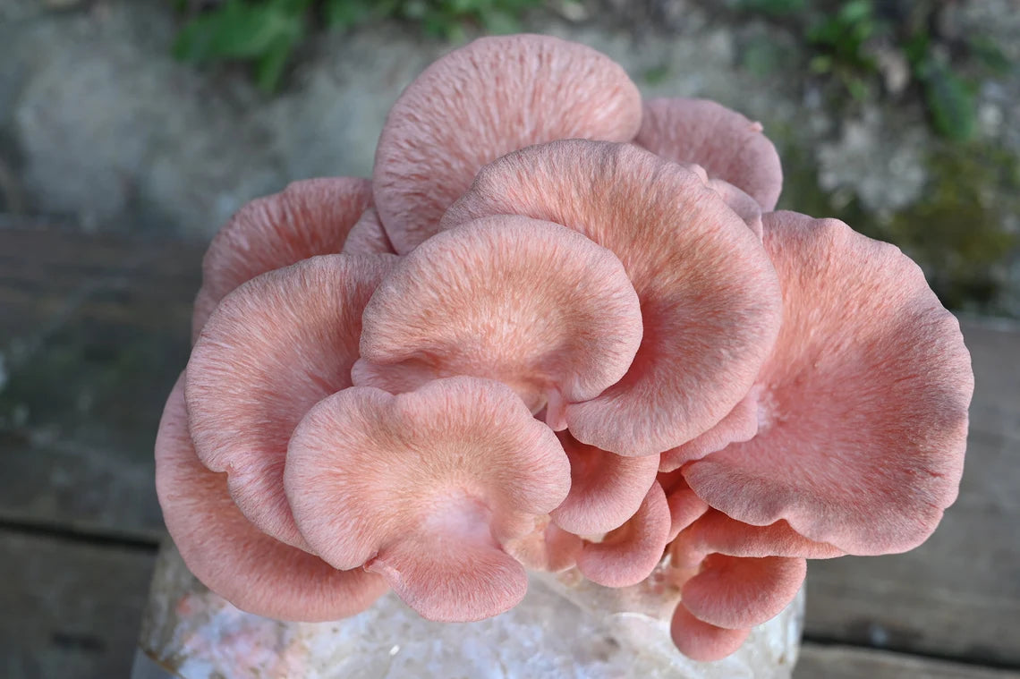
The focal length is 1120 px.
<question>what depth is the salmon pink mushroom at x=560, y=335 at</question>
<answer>0.270 meters</answer>
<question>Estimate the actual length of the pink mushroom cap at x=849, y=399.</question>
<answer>0.077 meters</answer>
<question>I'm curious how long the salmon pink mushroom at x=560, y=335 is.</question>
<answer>0.193 meters</answer>
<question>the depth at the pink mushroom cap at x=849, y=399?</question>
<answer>0.285 meters</answer>
